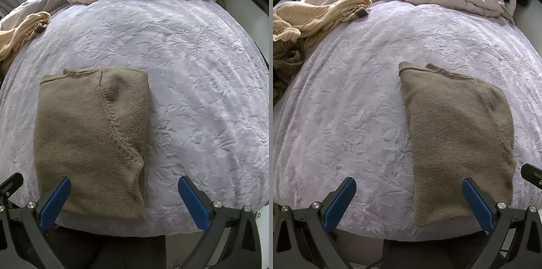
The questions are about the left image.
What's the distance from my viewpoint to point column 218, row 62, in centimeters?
21 cm
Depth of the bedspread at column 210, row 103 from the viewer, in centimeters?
21 cm
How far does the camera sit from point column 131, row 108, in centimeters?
17 cm
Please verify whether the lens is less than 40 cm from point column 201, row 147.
yes
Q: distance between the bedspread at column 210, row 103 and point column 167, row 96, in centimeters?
9 cm
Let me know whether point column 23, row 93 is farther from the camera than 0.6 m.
no
